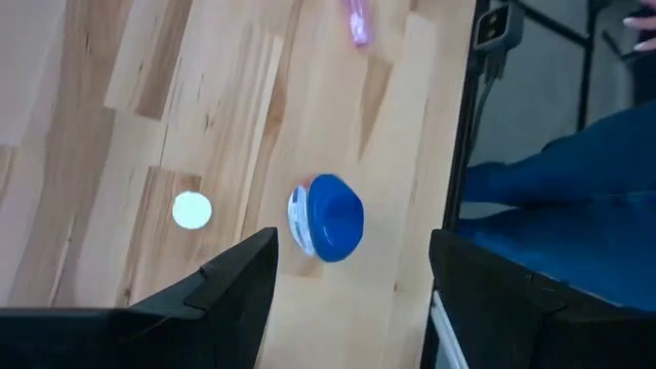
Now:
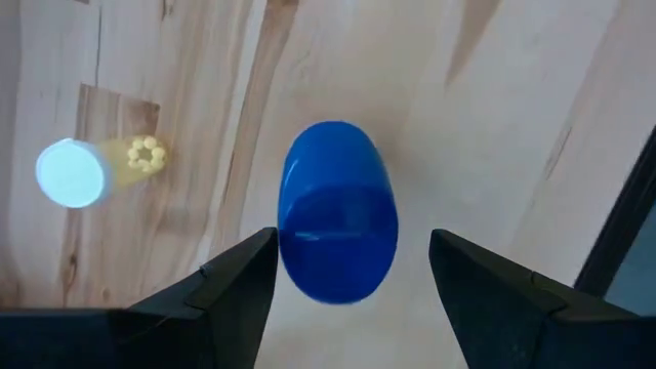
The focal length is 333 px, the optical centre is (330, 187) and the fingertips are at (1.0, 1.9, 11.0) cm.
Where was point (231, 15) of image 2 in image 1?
[245, 127]
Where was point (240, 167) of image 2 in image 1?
[251, 215]
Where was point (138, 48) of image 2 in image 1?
[190, 145]
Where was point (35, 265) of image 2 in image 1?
[93, 298]
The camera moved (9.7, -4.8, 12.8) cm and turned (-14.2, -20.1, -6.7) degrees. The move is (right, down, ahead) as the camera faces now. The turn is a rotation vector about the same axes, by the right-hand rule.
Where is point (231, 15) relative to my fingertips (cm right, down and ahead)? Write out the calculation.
Same point in image 1: (245, 127)
Lens distortion: small
Corrected for the turn = (245, 127) rotated by (14.2, 20.1, 6.7) degrees = (375, 35)
Disparity in x = 375 - 231 = 144 px
Pixels from centre = 375 - 330 = 45 px
Depth = (focal length * move right - pixels from centre * move ahead) / disparity = (333 * 9.7 - 45 * 12.8) / 144 = (3230.1 - 576) / 144 = 2654.1 / 144 = 18.4 cm
Right of the camera = (x - centre x) * depth / focal length = (231 - 330) * 18.4 / 333 = -5.5 cm
Down from the camera = (y - centre y) * depth / focal length = (15 - 187) * 18.4 / 333 = -9.5 cm
Offset = (right, down, depth) - fingertips = (-5.5, -9.5, 18.4) - (1.0, 1.9, 11.0) = (-6.5, -11.4, 7.4) cm
If I closed now, would that point be between the fingertips? no
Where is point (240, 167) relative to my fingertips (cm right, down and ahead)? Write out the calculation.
Same point in image 1: (251, 215)
Lens distortion: small
Corrected for the turn = (251, 215) rotated by (14.2, 20.1, 6.7) degrees = (372, 129)
Disparity in x = 372 - 240 = 132 px
Pixels from centre = 372 - 330 = 42 px
Depth = (focal length * move right - pixels from centre * move ahead) / disparity = (333 * 9.7 - 42 * 12.8) / 132 = (3230.1 - 537.6) / 132 = 2692.5 / 132 = 20.4 cm
Right of the camera = (x - centre x) * depth / focal length = (240 - 330) * 20.4 / 333 = -5.5 cm
Down from the camera = (y - centre y) * depth / focal length = (167 - 187) * 20.4 / 333 = -1.2 cm
Offset = (right, down, depth) - fingertips = (-5.5, -1.2, 20.4) - (1.0, 1.9, 11.0) = (-6.5, -3.1, 9.4) cm
If I closed now, would that point be between the fingertips? no
